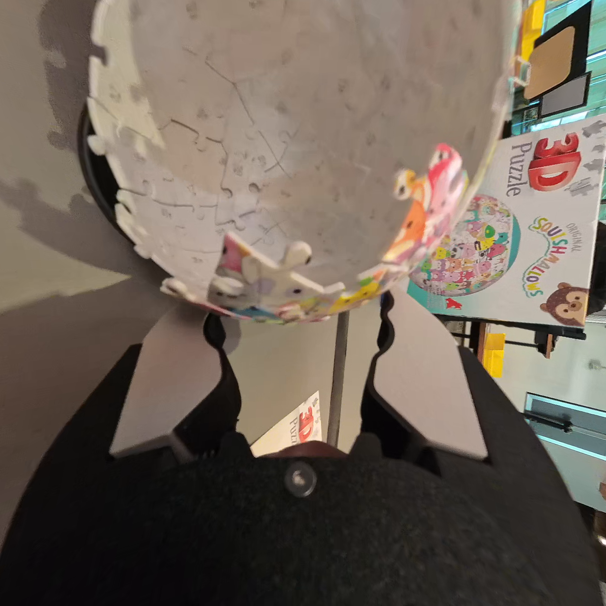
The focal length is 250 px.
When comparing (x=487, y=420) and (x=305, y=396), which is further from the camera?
(x=305, y=396)

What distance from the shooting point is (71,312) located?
0.339ft

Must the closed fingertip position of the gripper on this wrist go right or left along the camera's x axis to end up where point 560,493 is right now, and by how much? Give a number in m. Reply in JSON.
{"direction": "right", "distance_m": 0.052}

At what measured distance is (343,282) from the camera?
2.46 inches

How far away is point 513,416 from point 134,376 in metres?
0.103

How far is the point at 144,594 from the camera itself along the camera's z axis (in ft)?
0.120

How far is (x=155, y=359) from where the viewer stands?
0.259ft

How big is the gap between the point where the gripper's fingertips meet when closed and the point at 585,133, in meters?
0.308

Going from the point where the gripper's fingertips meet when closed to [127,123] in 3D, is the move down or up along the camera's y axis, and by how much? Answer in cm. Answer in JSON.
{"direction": "up", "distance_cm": 5.3}

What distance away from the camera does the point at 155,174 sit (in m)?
0.103

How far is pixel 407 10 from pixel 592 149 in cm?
26.5

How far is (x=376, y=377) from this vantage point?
2.93 inches

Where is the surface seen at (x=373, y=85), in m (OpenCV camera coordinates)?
(0.030, -0.093, 0.109)

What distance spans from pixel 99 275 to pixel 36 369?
1.64 inches

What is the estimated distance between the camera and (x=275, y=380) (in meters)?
0.201

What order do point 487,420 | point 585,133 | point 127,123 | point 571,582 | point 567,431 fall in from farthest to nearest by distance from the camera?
point 567,431 > point 585,133 > point 127,123 > point 487,420 > point 571,582

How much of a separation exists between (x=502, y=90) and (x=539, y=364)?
669.7 centimetres

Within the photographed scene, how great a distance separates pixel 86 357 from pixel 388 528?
0.413 ft

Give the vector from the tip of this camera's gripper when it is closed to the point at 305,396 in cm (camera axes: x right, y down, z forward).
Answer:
(0.3, 9.6, 9.1)

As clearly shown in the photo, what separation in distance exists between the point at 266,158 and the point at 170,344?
11.1 centimetres

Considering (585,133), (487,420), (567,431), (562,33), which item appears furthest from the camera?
(562,33)

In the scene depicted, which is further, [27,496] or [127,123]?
[127,123]

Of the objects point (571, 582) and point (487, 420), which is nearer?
point (571, 582)

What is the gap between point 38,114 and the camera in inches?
3.61

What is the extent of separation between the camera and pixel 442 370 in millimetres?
78

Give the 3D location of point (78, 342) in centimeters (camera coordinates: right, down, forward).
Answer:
(-9.3, 1.7, 10.6)

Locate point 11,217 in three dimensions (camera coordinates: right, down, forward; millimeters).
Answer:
(-102, -30, 89)
